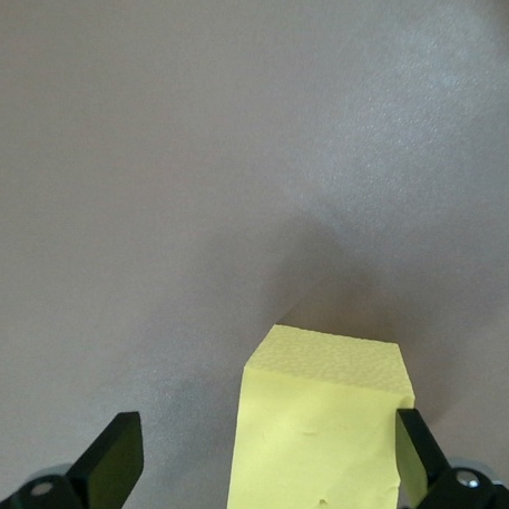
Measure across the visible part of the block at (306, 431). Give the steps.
True size ≈ 5.5 cm
Opposite edges: (238, 423), (393, 442)
Size in pixels = √((393 - 238)² + (442 - 423)²) = 156 px
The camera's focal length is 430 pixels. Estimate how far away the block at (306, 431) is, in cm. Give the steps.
Distance from the camera = focal length × true size / size in pixels = 430 × 5.5 / 156 = 15.2 cm
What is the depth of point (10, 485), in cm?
23.7
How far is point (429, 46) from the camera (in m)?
0.190
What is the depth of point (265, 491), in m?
0.154
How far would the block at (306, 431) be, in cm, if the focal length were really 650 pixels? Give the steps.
Distance from the camera = focal length × true size / size in pixels = 650 × 5.5 / 156 = 22.9 cm
